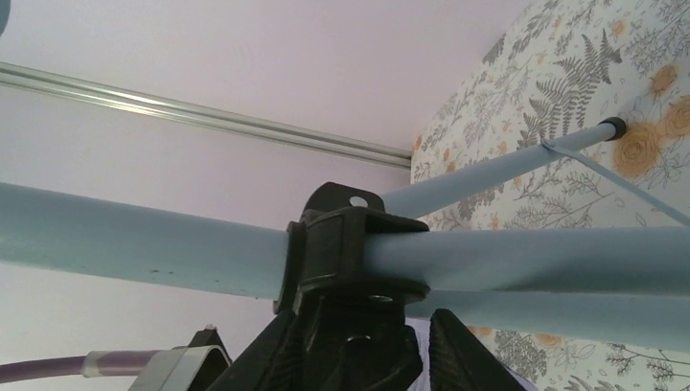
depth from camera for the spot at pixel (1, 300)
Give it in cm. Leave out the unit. 62.1
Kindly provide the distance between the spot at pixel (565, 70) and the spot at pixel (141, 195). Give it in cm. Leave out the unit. 67.1
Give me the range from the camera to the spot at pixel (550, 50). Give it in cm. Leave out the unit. 44.7
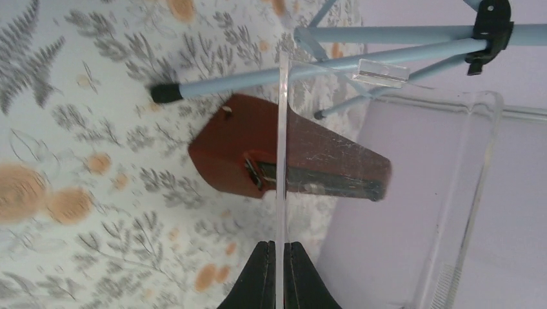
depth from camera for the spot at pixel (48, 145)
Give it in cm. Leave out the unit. 19.6
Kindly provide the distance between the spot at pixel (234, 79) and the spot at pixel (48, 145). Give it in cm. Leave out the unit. 14.9
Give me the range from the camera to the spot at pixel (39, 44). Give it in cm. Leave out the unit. 18.0
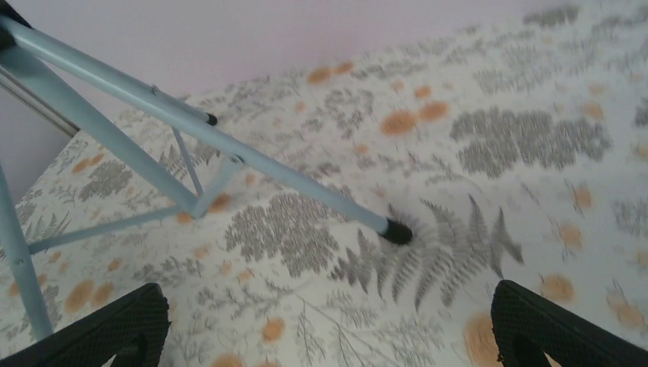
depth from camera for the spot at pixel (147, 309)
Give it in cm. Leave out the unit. 8.6
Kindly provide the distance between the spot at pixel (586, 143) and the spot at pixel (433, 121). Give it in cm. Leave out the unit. 13.6
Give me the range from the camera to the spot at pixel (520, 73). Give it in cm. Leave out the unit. 35.1
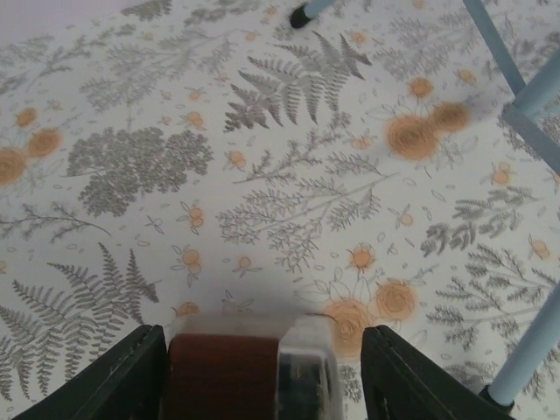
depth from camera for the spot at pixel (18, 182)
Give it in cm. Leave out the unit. 31.9
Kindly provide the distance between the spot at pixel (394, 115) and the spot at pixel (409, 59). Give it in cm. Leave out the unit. 6.9
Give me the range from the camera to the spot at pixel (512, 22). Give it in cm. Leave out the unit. 38.4
